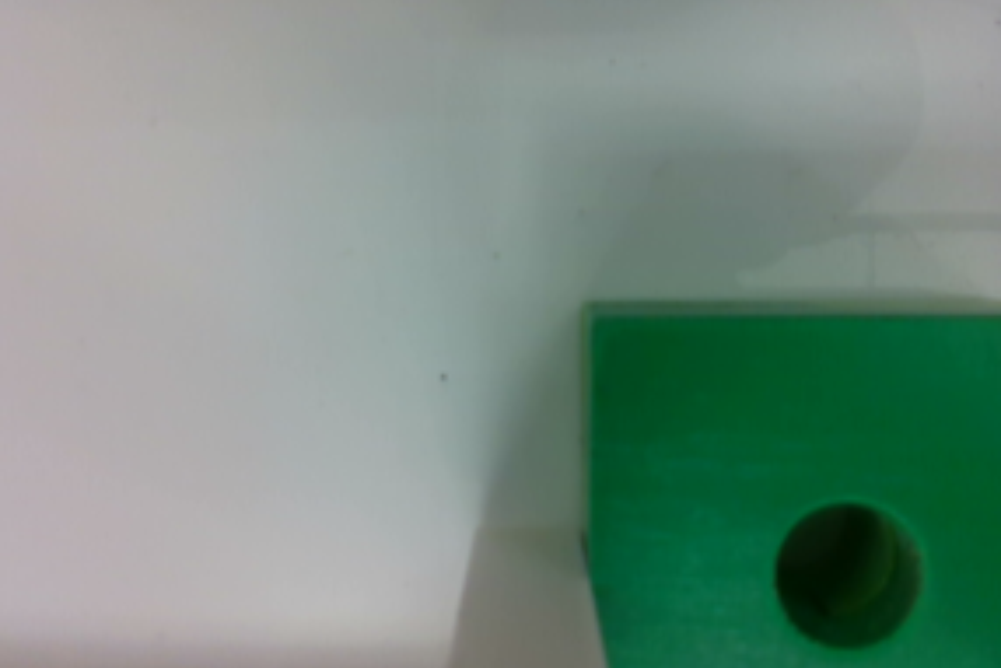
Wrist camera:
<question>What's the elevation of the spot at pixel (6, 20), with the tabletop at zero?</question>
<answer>0.0 centimetres</answer>
